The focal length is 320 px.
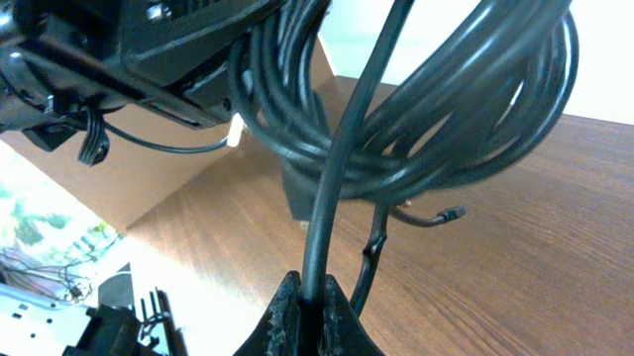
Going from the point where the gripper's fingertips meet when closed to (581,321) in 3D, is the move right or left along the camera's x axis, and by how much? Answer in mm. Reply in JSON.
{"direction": "right", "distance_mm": 280}

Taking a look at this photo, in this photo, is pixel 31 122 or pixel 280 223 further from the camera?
pixel 280 223

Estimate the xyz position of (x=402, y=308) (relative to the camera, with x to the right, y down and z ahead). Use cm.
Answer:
(11.6, 17.3, 42.1)

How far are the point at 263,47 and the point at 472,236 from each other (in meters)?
0.435

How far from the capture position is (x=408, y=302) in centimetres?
42.3

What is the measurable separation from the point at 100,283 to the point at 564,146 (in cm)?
272.0

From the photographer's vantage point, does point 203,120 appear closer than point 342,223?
Yes

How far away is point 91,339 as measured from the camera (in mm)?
374

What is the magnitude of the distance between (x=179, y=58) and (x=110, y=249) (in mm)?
2641

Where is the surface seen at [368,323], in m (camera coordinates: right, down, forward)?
(0.071, 0.195, 0.424)

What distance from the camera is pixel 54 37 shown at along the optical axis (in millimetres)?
114

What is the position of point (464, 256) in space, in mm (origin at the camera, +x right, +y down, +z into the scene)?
(204, 110, 438)

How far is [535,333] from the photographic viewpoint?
341mm

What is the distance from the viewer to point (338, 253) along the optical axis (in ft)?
1.738

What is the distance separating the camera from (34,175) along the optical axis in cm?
200.7

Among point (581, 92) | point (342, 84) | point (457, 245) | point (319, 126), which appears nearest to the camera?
point (319, 126)

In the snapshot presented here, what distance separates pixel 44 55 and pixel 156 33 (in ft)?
0.134

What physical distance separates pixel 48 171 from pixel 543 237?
1004 millimetres

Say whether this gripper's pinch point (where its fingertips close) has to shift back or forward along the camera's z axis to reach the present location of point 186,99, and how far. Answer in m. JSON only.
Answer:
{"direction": "forward", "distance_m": 0.057}

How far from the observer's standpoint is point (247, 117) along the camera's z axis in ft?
0.391

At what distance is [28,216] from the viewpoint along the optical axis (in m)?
2.064

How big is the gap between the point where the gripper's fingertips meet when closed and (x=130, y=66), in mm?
107

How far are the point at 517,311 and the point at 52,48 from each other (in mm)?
456

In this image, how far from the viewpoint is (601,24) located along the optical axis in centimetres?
43.6

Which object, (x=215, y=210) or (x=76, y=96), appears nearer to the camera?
(x=76, y=96)

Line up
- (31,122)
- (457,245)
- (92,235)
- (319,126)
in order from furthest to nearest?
(92,235) → (457,245) → (31,122) → (319,126)

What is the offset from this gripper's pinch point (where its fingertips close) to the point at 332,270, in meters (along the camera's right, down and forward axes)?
(0.029, 0.115, 0.416)
